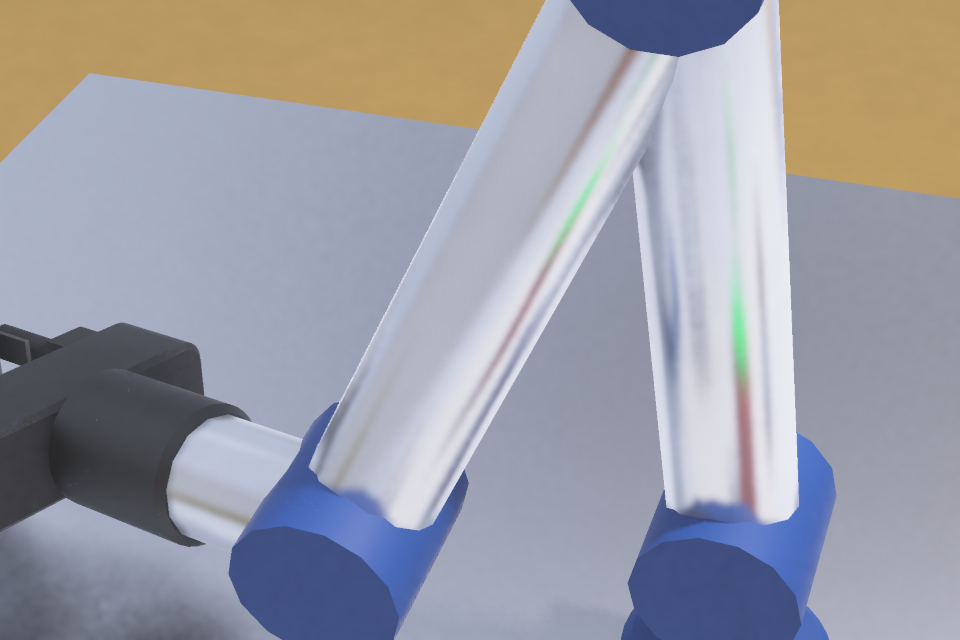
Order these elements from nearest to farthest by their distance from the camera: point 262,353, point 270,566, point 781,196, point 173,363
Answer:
point 781,196 → point 270,566 → point 173,363 → point 262,353

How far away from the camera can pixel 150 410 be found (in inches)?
25.81

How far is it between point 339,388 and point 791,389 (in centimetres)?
33.2

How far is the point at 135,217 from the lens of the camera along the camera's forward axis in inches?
39.69

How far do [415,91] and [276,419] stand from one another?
2032 mm

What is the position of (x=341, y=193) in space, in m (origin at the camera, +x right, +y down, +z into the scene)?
(-0.082, -0.075, 1.021)

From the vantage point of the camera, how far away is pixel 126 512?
0.657m

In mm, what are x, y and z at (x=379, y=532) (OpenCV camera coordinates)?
(-34, 72, 586)

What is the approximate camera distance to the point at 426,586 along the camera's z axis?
0.768m

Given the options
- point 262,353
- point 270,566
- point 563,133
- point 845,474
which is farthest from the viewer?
point 262,353

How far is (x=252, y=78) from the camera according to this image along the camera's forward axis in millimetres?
2900

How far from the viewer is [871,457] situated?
824 millimetres

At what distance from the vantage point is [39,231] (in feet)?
3.281

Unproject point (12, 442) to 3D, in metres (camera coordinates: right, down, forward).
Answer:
(-0.180, 0.047, 0.662)

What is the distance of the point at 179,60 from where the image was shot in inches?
116.43

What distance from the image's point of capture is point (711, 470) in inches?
23.77

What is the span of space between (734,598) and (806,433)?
0.759 ft

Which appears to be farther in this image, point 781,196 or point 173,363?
point 173,363

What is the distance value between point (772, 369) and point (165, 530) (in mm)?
237

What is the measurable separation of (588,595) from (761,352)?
0.723 feet

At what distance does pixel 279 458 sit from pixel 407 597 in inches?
2.86

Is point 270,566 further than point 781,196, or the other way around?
point 270,566
